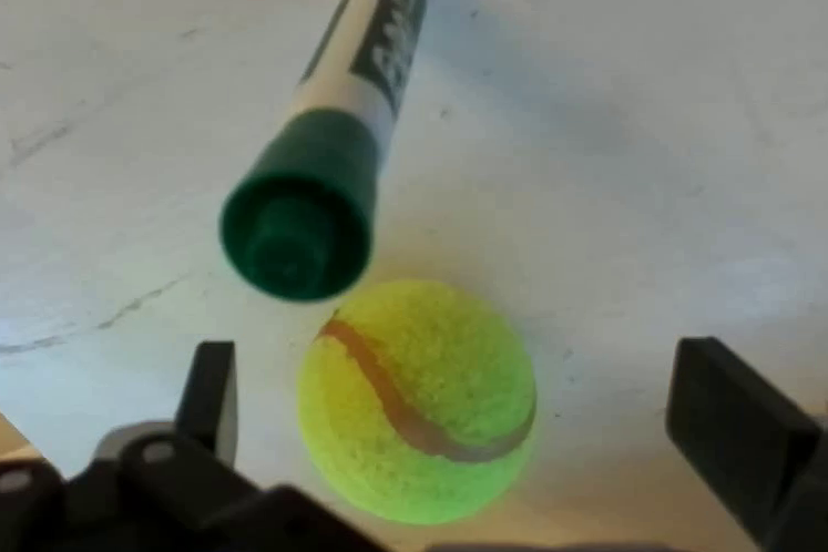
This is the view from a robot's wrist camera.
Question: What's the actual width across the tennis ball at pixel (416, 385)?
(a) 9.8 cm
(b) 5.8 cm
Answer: (b) 5.8 cm

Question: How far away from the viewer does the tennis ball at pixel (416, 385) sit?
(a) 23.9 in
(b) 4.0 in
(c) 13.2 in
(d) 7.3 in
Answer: (d) 7.3 in

